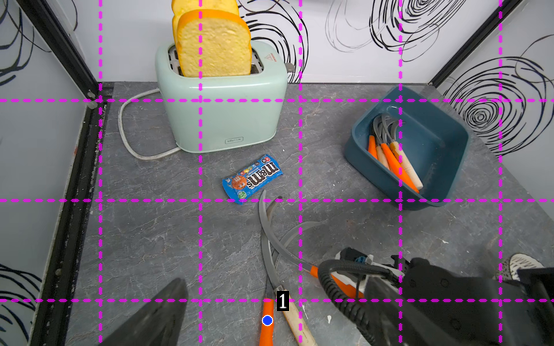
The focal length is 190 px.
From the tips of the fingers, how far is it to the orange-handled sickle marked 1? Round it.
Roughly 25 centimeters.
